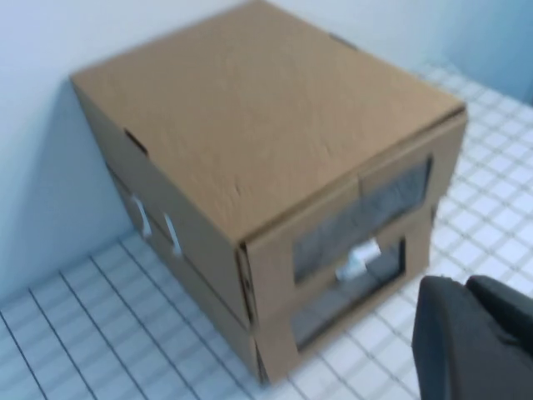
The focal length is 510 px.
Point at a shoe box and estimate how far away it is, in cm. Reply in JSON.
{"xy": [266, 134], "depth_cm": 49.1}
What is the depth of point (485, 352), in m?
0.084
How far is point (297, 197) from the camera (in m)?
0.428
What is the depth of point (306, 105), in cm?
51.6
